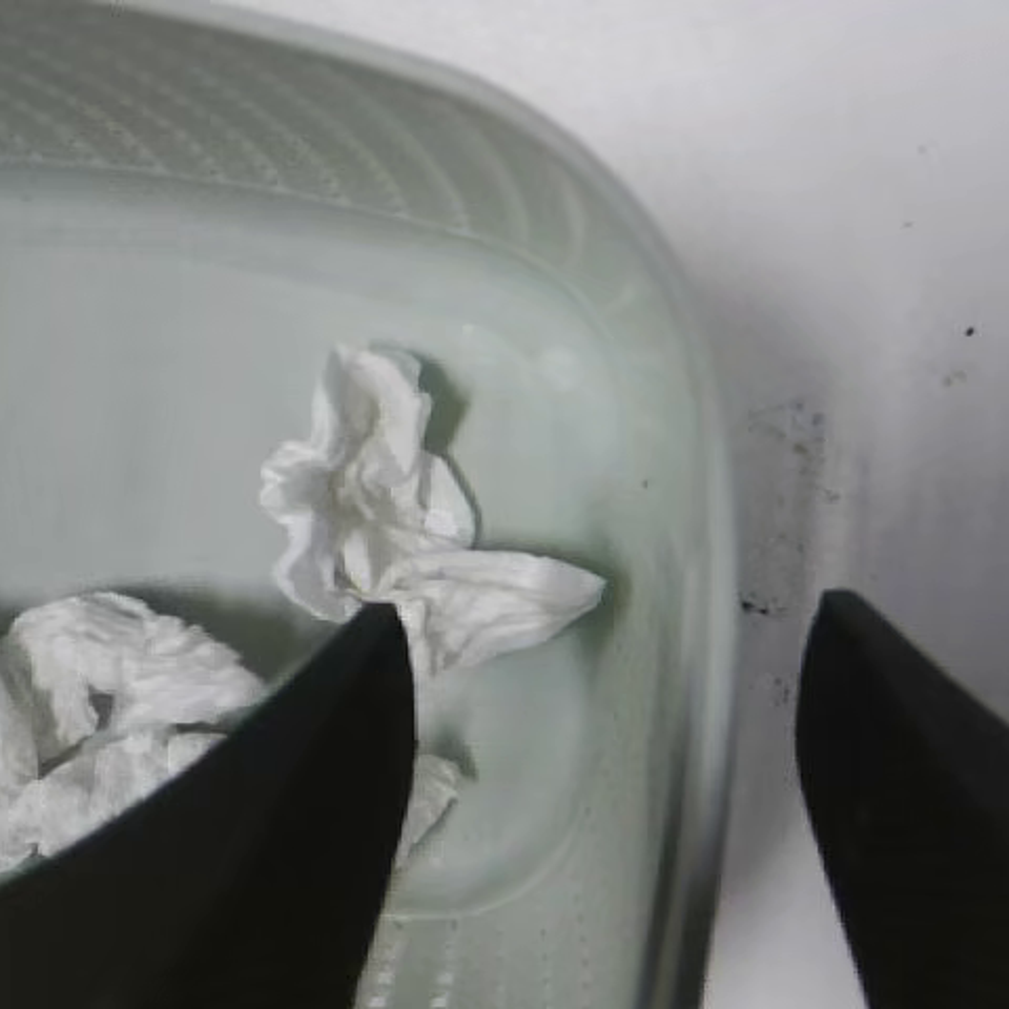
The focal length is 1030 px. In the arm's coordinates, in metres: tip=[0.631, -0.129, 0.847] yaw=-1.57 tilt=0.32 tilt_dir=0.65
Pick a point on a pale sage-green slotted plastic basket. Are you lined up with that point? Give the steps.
Pale sage-green slotted plastic basket: pixel (97, 383)
Where the gripper would land: (665, 563)
Error right in the image ≈ -0.102 m
Error up in the image ≈ 0.029 m
Image right, in the arm's axes = (cos(yaw), sin(yaw)) = (cos(-1.57), sin(-1.57)) = (0.001, -1.000)
Image up, in the arm's axes = (-sin(yaw), cos(yaw)) = (1.000, 0.001)
Move = error right · image right + error up · image up = -0.102 · (0.001, -1.000) + 0.029 · (1.000, 0.001) = (0.029, 0.102) m
New position = tip + move = (0.631, -0.129) + (0.029, 0.102) = (0.660, -0.027) m
Length of the move = √(0.029² + 0.102²) = 0.106 m
Lined up (within 0.02 m)? 0.106 ≥ 0.02, so no
